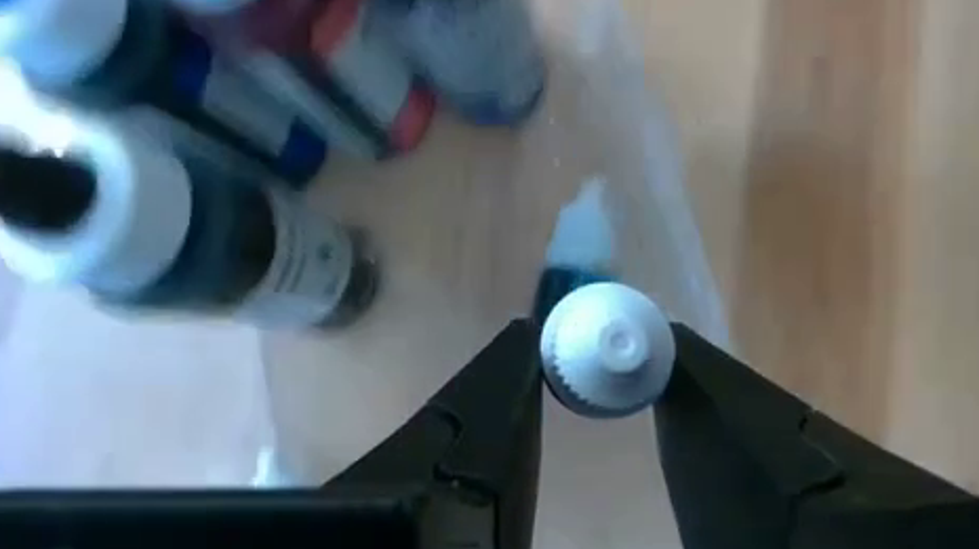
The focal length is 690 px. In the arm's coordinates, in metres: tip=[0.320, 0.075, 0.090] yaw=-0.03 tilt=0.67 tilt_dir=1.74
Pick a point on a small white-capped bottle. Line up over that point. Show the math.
Small white-capped bottle: at (605, 350)
Where the gripper would land: (610, 359)
Error right in the image ~ 0.001 m
Error up in the image ~ -0.002 m
Image right, in the arm's axes = (cos(yaw), sin(yaw)) = (cos(-0.03), sin(-0.03)) = (1.000, -0.030)
Image up, in the arm's axes = (-sin(yaw), cos(yaw)) = (0.030, 1.000)
Move = error right * image right + error up * image up = 0.001 * (1.000, -0.030) + (-0.002) * (0.030, 1.000) = (0.001, -0.002) m
Goal = tip + move = (0.320, 0.075) + (0.001, -0.002) = (0.321, 0.073) m
Distance to move = sqrt(0.001**2 + (-0.002)**2) = 0.002 m
Already lined up (within 0.02 m)? 0.002 < 0.02, so yes
